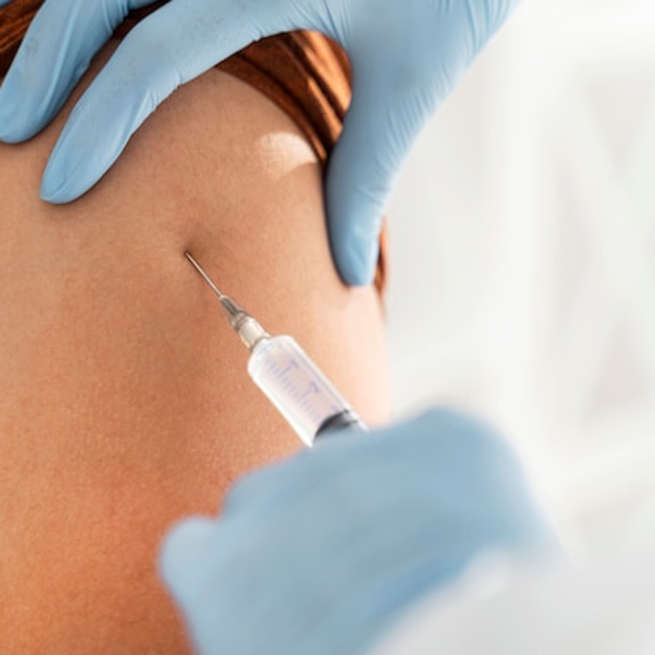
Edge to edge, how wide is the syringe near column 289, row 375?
About 0.5 inches.

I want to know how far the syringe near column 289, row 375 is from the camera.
About 12.7 inches.

